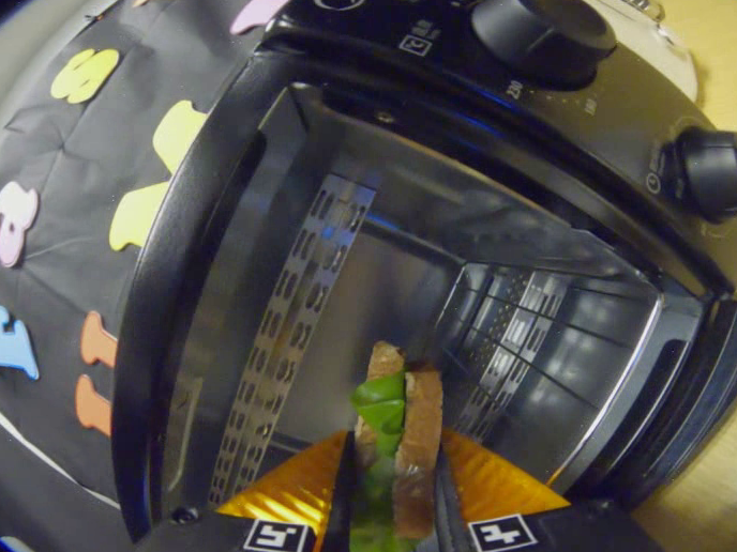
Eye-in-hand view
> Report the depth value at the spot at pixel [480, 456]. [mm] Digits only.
105
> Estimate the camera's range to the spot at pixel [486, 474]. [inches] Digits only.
3.6
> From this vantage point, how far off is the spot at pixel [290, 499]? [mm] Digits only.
78
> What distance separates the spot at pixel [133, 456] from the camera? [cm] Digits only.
7.0
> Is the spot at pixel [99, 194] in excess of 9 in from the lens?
yes
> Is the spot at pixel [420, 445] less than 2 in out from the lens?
no
